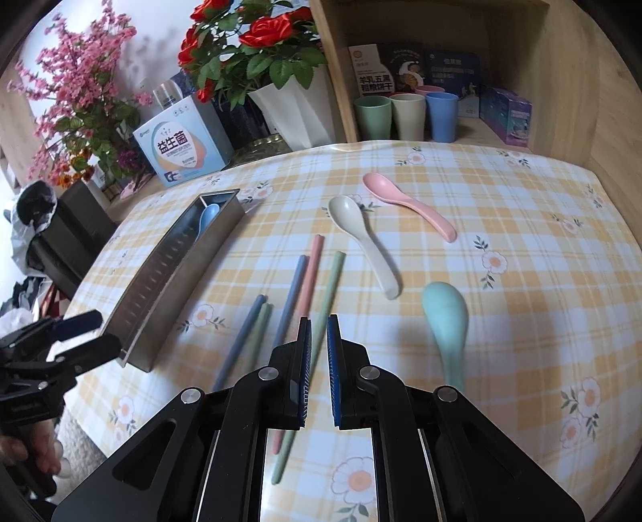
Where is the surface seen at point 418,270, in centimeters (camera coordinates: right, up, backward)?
(9.8, -0.3, -22.4)

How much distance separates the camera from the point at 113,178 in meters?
0.906

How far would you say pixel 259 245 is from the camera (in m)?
0.306

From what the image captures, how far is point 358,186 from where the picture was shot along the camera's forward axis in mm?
339

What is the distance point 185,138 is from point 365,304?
632 mm

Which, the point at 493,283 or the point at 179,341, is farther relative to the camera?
the point at 179,341

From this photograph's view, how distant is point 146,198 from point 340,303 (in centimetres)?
73.6

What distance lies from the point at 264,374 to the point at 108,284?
1.629ft

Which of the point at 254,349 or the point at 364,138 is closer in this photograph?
the point at 254,349

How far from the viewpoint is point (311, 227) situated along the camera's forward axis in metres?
0.302

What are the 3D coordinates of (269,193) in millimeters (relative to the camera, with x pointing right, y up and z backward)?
(-77, 120, -387)

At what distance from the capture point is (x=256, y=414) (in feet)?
0.199

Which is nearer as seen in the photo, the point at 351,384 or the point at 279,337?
the point at 351,384

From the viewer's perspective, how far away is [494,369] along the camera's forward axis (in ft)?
0.477

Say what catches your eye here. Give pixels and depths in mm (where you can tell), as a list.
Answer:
- white flower pot (297, 109): 375 mm
- long metal tray (172, 273)
- printed box (181, 148): 559 mm

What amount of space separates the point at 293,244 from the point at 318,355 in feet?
0.460

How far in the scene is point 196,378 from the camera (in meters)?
0.205

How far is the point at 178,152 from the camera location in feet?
1.871
